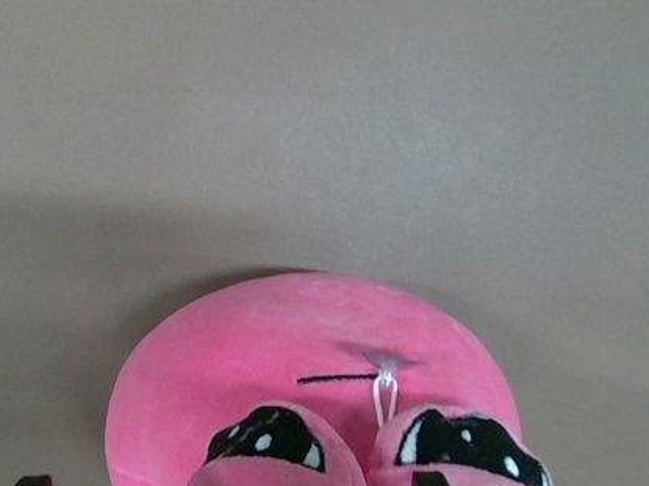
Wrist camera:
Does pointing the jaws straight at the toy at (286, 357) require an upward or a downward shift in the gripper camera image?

up

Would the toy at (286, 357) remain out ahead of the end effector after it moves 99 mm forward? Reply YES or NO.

NO.

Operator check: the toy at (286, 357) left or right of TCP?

right

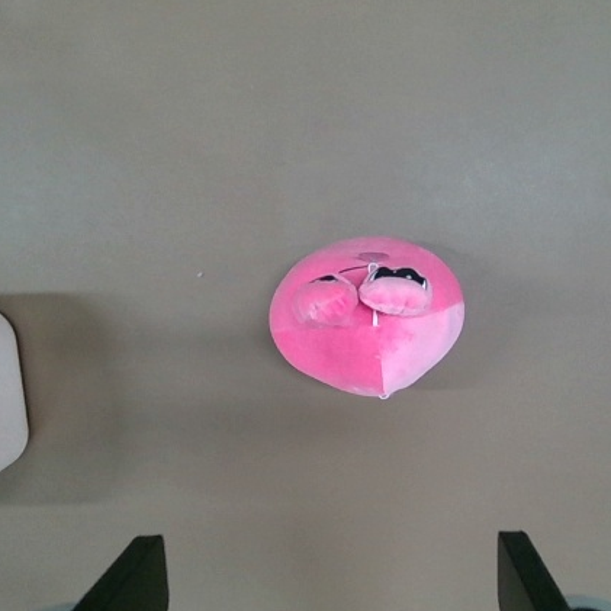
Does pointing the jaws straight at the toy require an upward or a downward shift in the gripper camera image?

up

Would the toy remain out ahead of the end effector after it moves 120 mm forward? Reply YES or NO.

YES.

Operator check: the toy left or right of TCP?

right

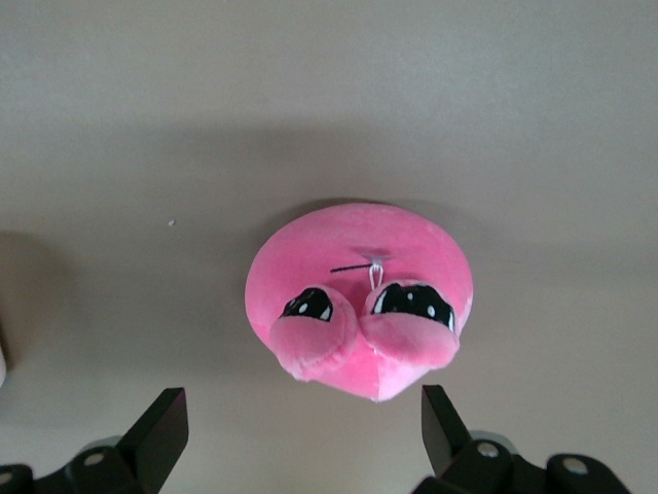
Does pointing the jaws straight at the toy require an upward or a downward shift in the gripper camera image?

up

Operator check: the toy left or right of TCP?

right

